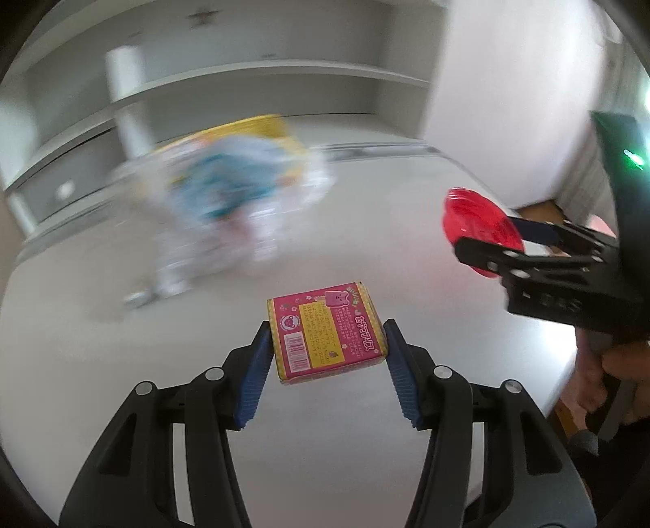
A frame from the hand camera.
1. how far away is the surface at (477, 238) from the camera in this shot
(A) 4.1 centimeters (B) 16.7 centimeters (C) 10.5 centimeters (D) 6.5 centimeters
B
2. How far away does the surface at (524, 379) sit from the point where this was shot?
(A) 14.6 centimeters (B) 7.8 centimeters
A
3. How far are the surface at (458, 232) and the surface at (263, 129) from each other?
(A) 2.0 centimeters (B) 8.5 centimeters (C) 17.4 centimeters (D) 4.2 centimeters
C
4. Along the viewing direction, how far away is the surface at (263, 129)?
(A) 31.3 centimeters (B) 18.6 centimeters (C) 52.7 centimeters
B
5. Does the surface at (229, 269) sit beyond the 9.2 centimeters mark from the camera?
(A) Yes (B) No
A
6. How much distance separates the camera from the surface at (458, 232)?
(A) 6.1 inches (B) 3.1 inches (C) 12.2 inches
A
